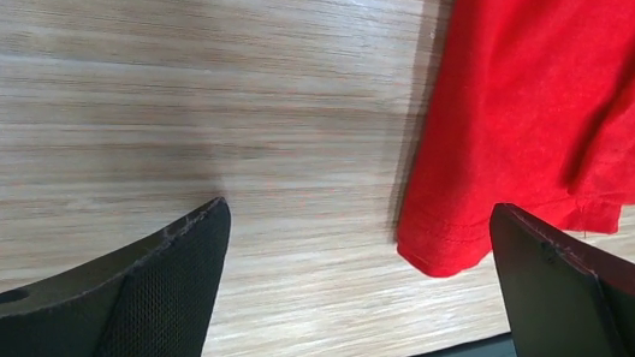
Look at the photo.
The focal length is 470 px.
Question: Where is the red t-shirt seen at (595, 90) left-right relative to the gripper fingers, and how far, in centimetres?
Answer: 9.9 centimetres to the right

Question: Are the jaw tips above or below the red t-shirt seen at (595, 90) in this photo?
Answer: below

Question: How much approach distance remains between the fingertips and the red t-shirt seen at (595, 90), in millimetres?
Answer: 67 millimetres

